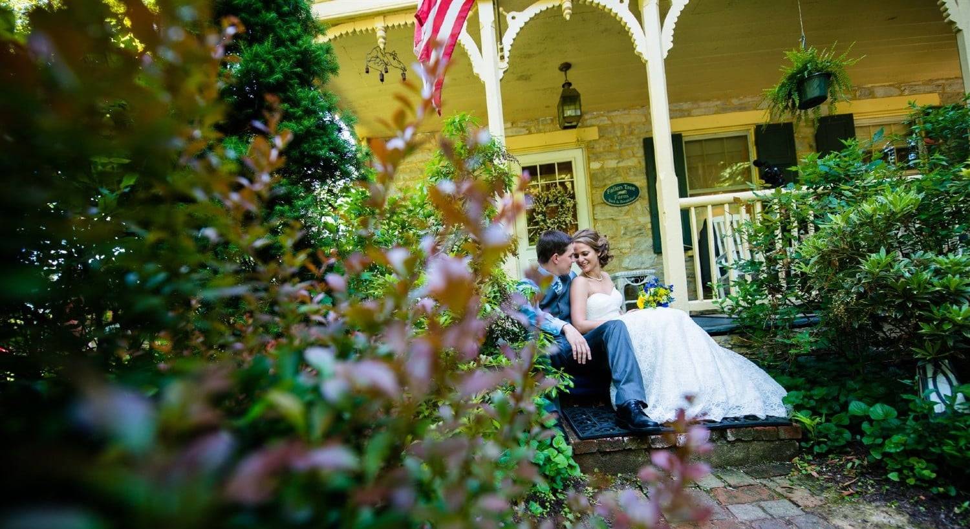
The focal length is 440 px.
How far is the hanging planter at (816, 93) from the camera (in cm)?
361.3
